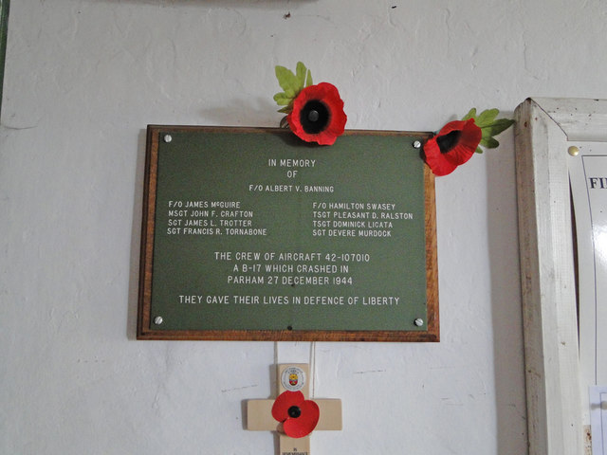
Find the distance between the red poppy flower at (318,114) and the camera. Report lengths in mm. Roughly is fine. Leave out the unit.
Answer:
556
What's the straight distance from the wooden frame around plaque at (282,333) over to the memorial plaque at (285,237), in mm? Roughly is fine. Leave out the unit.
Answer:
88
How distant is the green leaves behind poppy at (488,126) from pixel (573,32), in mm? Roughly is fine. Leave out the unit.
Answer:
139
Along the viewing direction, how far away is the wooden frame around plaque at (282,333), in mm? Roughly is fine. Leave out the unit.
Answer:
553
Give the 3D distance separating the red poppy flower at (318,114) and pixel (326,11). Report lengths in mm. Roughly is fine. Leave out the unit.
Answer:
120
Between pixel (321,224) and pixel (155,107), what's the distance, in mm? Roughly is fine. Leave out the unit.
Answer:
197
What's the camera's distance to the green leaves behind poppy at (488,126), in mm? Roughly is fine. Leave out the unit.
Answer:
576
